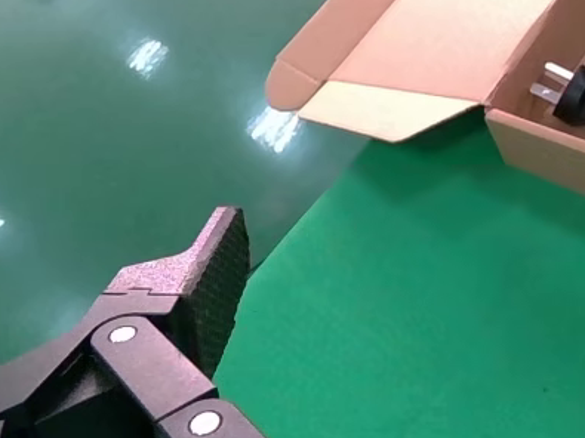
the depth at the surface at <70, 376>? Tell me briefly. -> 11.2 cm or so.
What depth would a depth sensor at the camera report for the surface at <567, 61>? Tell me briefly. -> I'd estimate 37.4 cm.
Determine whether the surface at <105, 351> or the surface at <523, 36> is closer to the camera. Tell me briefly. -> Looks like the surface at <105, 351>.
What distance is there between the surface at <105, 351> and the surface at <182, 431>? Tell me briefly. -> Around 2.4 cm.
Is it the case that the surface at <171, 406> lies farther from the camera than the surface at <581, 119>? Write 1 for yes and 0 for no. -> 0
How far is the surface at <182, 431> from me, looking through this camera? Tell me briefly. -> Depth: 9.0 cm.
